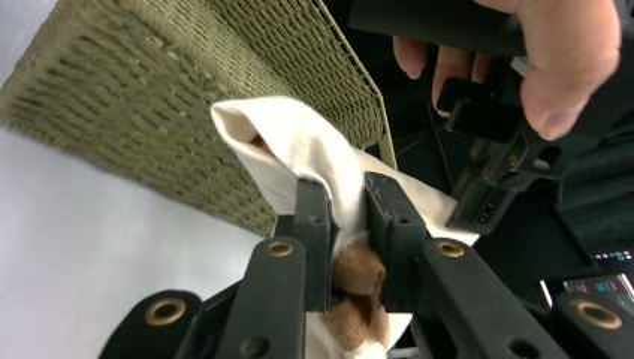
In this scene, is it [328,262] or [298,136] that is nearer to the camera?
[328,262]

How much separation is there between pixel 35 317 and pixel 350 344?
181 millimetres

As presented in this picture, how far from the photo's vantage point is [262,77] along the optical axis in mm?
448

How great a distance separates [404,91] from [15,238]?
141.9cm

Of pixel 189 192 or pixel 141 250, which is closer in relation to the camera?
pixel 141 250

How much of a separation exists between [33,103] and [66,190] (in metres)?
0.06

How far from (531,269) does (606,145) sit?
1101 mm

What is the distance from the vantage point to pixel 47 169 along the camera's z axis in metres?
0.20

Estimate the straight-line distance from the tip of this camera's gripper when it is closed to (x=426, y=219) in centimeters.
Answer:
10.3

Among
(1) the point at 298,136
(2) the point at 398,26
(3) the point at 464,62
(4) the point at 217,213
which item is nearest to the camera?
(1) the point at 298,136

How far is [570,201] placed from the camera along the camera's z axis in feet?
6.19

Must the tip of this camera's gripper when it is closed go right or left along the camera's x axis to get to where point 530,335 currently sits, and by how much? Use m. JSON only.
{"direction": "right", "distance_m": 0.024}

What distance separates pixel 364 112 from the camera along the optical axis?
0.54 m

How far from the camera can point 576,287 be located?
4.300 ft

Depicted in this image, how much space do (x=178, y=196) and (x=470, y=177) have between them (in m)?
0.21

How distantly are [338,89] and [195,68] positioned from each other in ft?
1.23

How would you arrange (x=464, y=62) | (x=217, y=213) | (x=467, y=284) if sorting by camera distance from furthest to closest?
(x=217, y=213) → (x=464, y=62) → (x=467, y=284)

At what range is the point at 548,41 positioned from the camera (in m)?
0.10

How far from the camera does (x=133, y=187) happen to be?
0.789ft

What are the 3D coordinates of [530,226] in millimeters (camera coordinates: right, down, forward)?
(1067, 238, 1612)

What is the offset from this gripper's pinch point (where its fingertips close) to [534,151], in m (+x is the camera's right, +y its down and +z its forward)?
(0.084, -0.018, 0.024)

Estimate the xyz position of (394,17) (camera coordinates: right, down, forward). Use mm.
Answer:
(32, -67, 133)

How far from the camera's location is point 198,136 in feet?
0.69

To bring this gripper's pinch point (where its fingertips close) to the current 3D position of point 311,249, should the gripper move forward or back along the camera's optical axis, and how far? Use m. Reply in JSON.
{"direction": "back", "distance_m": 0.034}

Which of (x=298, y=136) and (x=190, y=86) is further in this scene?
(x=190, y=86)

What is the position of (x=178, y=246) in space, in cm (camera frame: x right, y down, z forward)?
(-10.9, 5.3, 25.5)

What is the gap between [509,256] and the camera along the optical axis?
4.970 feet
